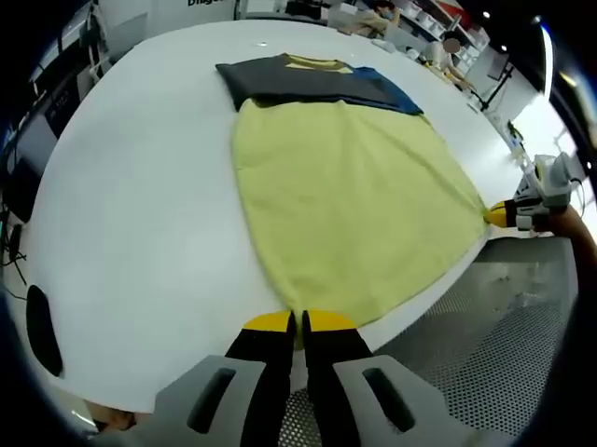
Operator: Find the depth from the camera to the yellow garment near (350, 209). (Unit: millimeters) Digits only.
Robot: 164
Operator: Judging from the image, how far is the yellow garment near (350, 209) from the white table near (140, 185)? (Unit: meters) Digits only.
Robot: 0.189
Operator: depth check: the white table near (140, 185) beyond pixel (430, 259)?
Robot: no
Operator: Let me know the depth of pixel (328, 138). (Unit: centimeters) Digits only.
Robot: 19.6
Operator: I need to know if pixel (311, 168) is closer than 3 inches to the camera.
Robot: no
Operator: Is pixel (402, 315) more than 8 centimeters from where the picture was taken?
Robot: yes
